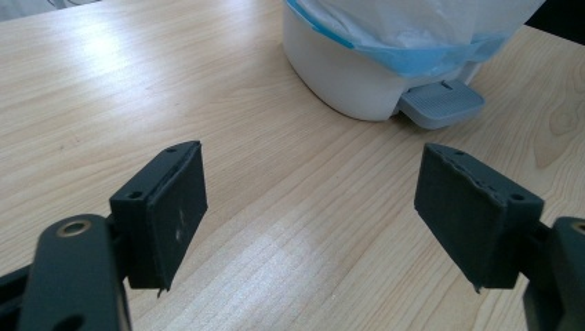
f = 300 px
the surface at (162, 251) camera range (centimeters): 7
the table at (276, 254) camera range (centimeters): 18
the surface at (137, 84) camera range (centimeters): 27
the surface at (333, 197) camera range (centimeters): 21
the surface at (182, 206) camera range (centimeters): 9
